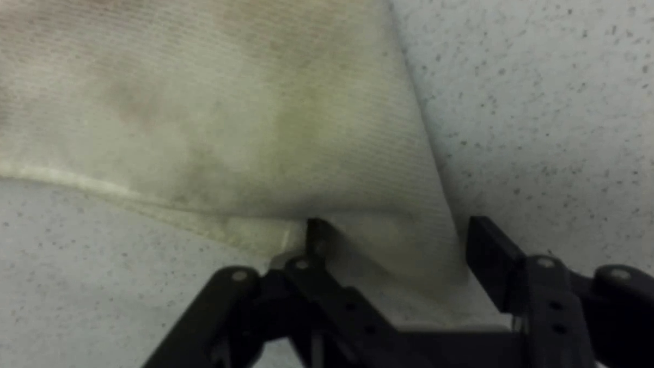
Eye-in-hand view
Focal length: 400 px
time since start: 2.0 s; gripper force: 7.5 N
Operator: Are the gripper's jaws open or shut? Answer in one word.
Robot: Open
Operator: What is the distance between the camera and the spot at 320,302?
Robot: 9.7 cm
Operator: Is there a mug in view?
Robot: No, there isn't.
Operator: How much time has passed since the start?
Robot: 2.0 s have passed since the start.
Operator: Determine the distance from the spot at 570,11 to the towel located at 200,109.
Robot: 13.4 cm
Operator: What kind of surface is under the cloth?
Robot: A pale, speckled surface
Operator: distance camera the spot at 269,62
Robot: 13.7 cm
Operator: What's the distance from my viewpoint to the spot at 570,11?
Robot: 14.1 cm
